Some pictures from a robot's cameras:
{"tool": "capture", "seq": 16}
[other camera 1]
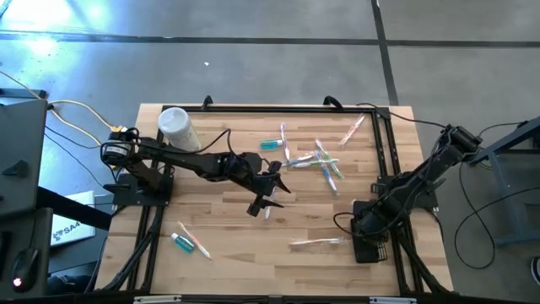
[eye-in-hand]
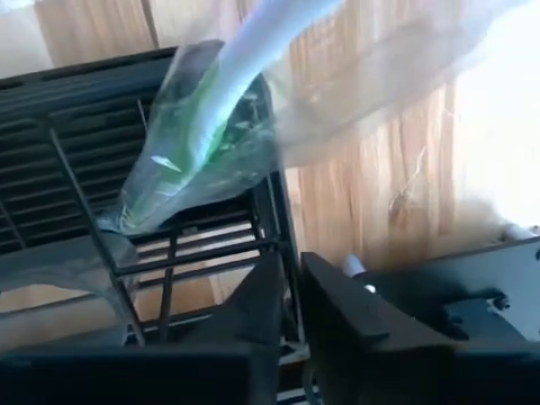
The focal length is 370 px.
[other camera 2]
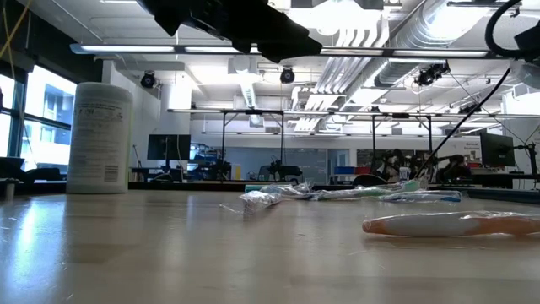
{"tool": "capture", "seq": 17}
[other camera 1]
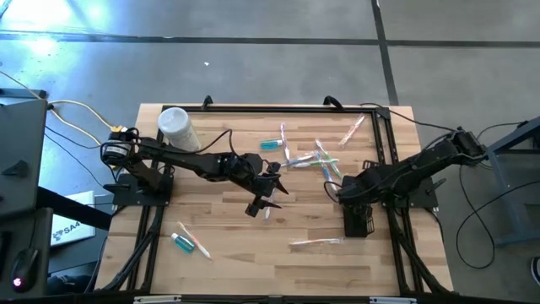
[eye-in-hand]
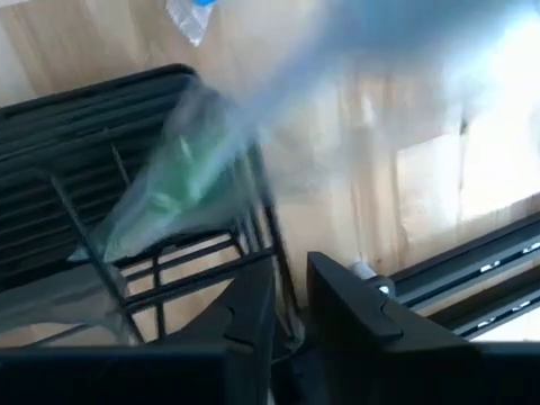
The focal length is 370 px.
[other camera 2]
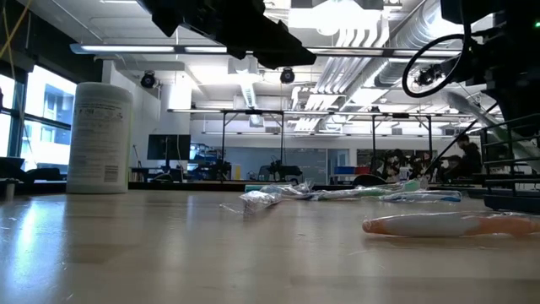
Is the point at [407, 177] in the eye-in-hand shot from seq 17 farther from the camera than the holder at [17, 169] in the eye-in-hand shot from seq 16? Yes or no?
yes

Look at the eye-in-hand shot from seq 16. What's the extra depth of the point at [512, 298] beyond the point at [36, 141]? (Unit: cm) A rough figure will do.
7 cm

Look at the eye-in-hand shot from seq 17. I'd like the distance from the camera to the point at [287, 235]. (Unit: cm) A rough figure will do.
21 cm

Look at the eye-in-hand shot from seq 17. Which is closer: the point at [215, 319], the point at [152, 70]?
the point at [215, 319]

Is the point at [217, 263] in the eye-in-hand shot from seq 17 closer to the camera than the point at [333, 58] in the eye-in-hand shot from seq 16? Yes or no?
no

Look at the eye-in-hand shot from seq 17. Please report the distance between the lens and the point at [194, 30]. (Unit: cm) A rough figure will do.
15 cm

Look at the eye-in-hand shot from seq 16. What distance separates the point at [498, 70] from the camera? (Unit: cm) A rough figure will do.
18 cm

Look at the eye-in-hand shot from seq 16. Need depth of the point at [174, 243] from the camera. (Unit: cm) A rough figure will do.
18 cm

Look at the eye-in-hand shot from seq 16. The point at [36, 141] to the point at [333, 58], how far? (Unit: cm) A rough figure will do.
13 cm

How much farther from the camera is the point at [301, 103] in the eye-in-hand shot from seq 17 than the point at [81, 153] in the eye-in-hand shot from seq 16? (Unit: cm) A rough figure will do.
3 cm

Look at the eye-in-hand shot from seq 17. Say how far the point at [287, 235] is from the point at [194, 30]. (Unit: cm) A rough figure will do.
12 cm

